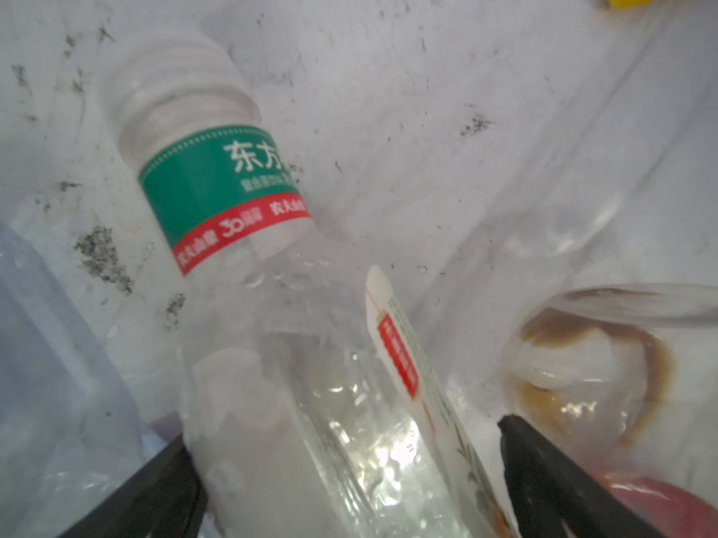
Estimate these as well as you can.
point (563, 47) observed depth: 12 centimeters
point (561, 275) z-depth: 13 centimeters
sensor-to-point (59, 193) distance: 11 centimeters
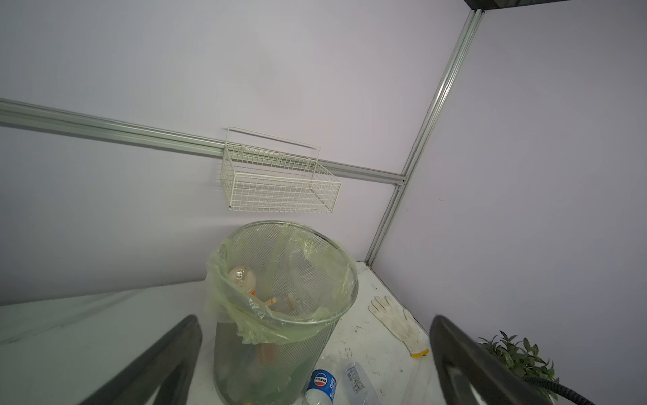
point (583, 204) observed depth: 54 centimeters
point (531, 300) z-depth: 61 centimeters
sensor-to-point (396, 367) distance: 63 centimeters
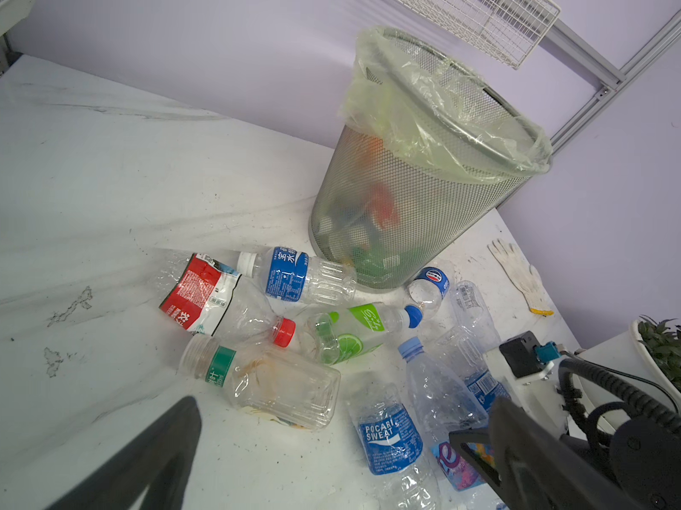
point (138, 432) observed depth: 27 centimeters
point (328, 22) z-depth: 52 centimeters
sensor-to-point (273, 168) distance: 56 centimeters
